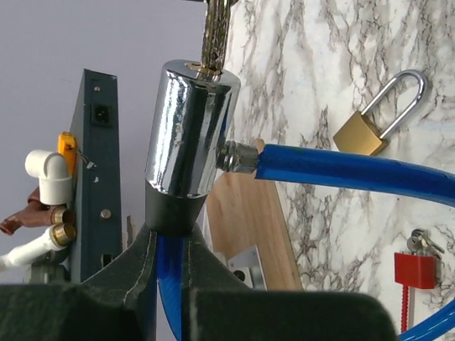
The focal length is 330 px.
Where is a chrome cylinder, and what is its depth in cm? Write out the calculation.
Pixel: (196, 101)
Edge pixels: (171, 195), (202, 73)
Size in the image = sqrt((202 - 171)^2 + (195 - 73)^2) = 126 px
Real size ≈ 4.1 cm
Distance = focal length * real size / size in the image = 330 * 4.1 / 126 = 10.7 cm
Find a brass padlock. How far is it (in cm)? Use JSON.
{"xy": [358, 136], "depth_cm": 38.3}
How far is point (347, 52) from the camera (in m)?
0.422
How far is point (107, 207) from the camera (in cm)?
35.3
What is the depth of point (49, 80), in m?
0.625
